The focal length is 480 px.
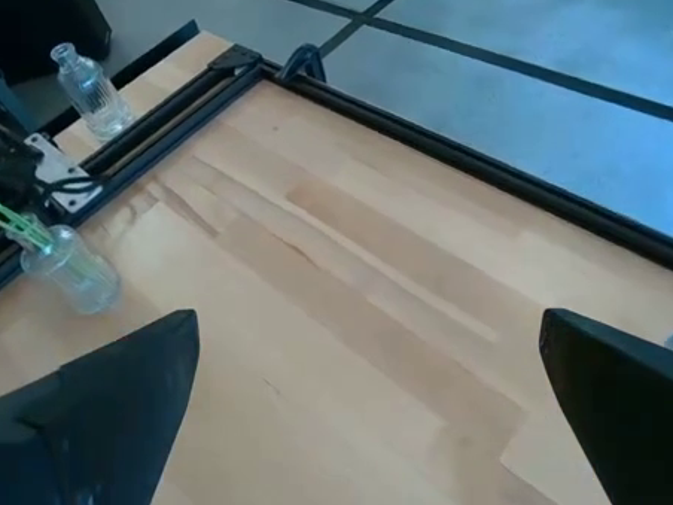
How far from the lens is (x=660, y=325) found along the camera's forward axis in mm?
423

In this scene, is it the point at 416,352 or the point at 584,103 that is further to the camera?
the point at 584,103

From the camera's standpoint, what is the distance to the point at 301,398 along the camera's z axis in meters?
0.440

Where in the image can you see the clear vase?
(70, 270)

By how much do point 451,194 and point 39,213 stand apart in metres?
0.474

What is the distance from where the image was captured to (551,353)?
0.344ft

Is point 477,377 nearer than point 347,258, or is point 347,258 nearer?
point 477,377

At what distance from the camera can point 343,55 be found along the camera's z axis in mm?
2144

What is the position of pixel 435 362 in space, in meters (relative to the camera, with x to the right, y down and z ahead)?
(0.089, 0.099, 0.437)

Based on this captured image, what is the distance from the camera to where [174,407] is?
0.303 ft

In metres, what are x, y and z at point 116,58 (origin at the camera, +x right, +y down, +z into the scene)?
(-1.138, -1.002, 2.467)

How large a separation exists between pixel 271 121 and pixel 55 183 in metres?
0.291

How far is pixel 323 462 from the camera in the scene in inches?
15.99

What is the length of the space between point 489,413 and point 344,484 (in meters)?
0.133

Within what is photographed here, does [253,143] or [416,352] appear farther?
[253,143]

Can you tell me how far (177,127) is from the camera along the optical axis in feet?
2.187

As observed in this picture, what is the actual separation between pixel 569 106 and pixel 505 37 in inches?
19.23

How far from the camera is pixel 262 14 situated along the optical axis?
2481 millimetres
